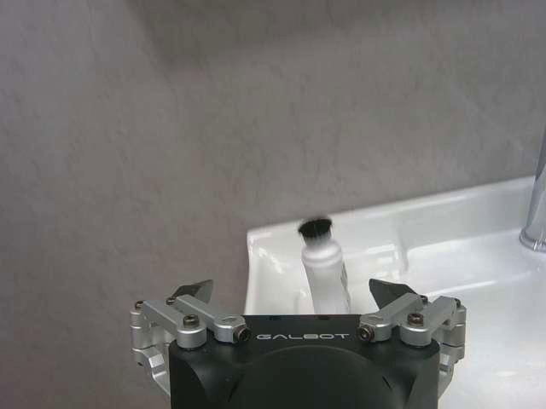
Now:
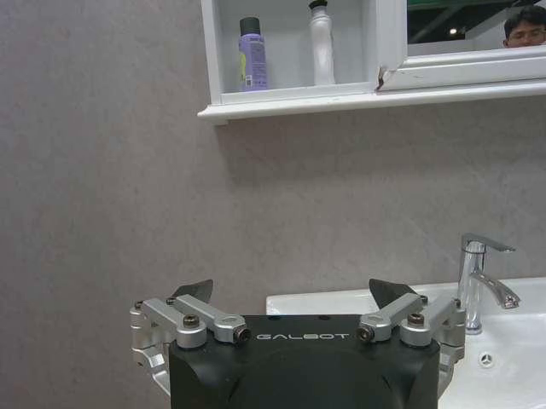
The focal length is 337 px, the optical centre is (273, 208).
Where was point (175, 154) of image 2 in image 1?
[59, 27]
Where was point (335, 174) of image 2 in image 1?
[329, 24]
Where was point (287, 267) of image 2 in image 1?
[272, 186]
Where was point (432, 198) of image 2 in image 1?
[492, 45]
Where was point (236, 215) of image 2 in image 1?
[181, 117]
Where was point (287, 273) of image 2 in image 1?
[272, 195]
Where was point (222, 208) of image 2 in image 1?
[157, 109]
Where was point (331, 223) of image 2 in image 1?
[330, 111]
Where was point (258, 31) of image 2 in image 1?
out of view
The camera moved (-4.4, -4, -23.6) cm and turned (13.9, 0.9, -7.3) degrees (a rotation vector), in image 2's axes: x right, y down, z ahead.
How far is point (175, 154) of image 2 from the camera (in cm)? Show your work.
Match in image 1: (59, 27)
Lens distortion: small
With the camera's turn undone = (59, 27) rotated by (-13.9, -0.9, 7.3) degrees = (91, 98)
Shift in x = 91 - 175 = -84 px
Pixels from centre = 91 - 273 = -182 px
Depth = (focal length · move right - pixels from centre · move ahead) / shift = (337 · (-4.4) - (-182) · (-23.6)) / (-84) = (-1482.8 - 4295.2) / (-84) = -5778 / (-84) = 68.8 cm
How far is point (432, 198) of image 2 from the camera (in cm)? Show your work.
Match in image 1: (492, 45)
Lens distortion: small
With the camera's turn undone = (492, 45) rotated by (-13.9, -0.9, 7.3) degrees = (482, 163)
Shift in x = 482 - 432 = 50 px
Pixels from centre = 482 - 273 = 209 px
Depth = (focal length · move right - pixels from centre · move ahead) / shift = (337 · (-4.4) - 209 · (-23.6)) / 50 = (-1482.8 - (-4932.4)) / 50 = 3449.6 / 50 = 69.0 cm
